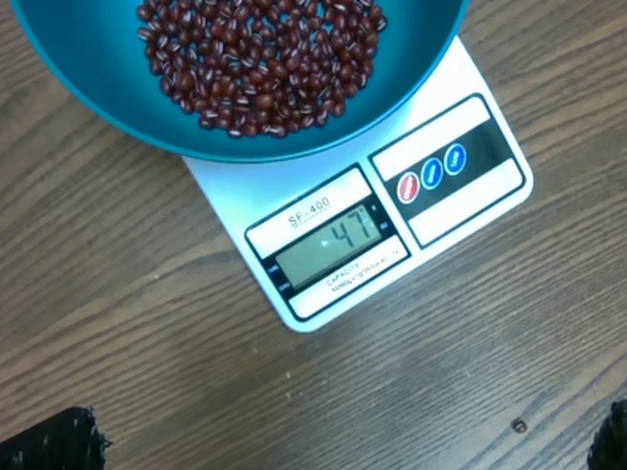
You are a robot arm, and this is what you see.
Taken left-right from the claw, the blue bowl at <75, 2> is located 0.11 m left.
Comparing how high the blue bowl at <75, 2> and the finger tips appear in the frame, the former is higher.
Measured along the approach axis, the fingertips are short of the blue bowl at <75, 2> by 0.16 m.
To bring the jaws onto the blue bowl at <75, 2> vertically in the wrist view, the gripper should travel 0.07 m up.
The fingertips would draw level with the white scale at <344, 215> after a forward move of 0.17 m.
